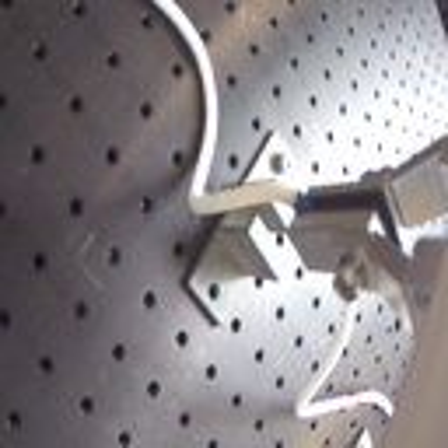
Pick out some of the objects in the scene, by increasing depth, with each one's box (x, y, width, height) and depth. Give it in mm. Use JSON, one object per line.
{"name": "white cable", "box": [154, 0, 144, 214], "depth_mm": 173}
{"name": "metal bracket", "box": [186, 133, 115, 189], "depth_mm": 184}
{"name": "white cable", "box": [294, 301, 98, 119], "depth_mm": 238}

